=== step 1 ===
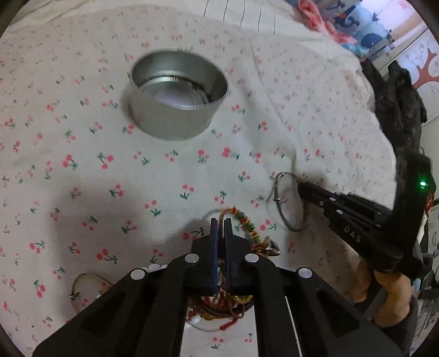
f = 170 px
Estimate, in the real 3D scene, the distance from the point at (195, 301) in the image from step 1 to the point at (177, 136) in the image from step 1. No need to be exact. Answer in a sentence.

The Euclidean distance from the point at (195, 301) in the image from step 1 to the point at (177, 136) in the image from step 1 measures 6 inches.

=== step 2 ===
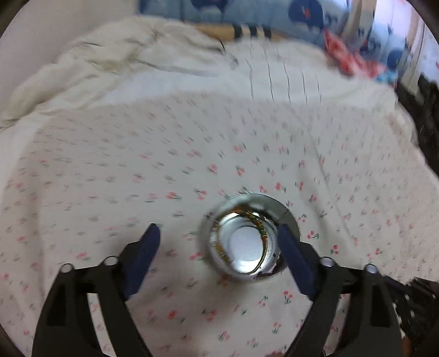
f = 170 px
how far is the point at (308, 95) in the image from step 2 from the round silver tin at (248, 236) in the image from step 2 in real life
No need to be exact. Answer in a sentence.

The segment joining the round silver tin at (248, 236) in the image from step 2 and the point at (308, 95) in the image from step 2 has a length of 17 inches.

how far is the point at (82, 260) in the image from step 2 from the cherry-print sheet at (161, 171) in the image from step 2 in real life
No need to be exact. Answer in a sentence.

The Euclidean distance from the cherry-print sheet at (161, 171) in the image from step 2 to the point at (82, 260) in the image from step 2 measures 7 inches.

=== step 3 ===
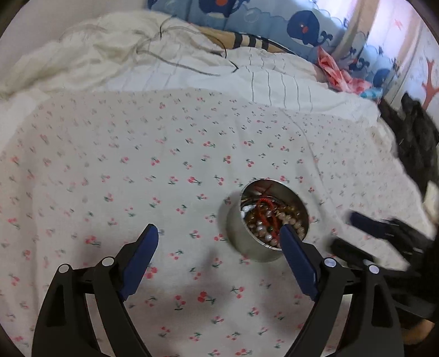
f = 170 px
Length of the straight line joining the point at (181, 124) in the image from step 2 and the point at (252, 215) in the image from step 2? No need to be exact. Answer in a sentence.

The distance separating the point at (181, 124) in the image from step 2 and the point at (252, 215) in the image from step 2 is roughly 8 inches.

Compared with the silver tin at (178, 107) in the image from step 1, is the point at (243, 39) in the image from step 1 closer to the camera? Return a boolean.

false

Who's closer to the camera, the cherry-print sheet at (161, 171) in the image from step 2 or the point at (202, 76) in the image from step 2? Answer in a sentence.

Between the cherry-print sheet at (161, 171) in the image from step 2 and the point at (202, 76) in the image from step 2, the lens is nearest to the cherry-print sheet at (161, 171) in the image from step 2.

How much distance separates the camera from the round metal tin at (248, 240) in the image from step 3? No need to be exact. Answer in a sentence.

The distance from the camera to the round metal tin at (248, 240) in the image from step 3 is 7 inches.

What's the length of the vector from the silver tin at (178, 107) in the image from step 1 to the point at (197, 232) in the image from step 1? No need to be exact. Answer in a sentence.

The distance separating the silver tin at (178, 107) in the image from step 1 and the point at (197, 232) in the image from step 1 is roughly 4 inches.

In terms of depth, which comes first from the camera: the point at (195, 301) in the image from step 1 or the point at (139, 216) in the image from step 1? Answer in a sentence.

Looking at the point at (195, 301) in the image from step 1 and the point at (139, 216) in the image from step 1, what sits nearer the lens is the point at (195, 301) in the image from step 1.

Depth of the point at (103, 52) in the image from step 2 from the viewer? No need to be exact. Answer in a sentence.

In camera coordinates, the point at (103, 52) in the image from step 2 has a depth of 14 inches.

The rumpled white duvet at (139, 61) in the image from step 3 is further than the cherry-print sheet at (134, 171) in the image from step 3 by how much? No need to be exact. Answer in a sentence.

Measured from the camera, the rumpled white duvet at (139, 61) in the image from step 3 sits behind the cherry-print sheet at (134, 171) in the image from step 3 by 9 inches.

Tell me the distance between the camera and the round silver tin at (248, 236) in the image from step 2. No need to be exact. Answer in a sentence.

The round silver tin at (248, 236) in the image from step 2 sits 8 inches from the camera.

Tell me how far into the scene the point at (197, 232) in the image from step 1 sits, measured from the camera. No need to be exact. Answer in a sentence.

The distance from the camera to the point at (197, 232) in the image from step 1 comes out to 5 inches.

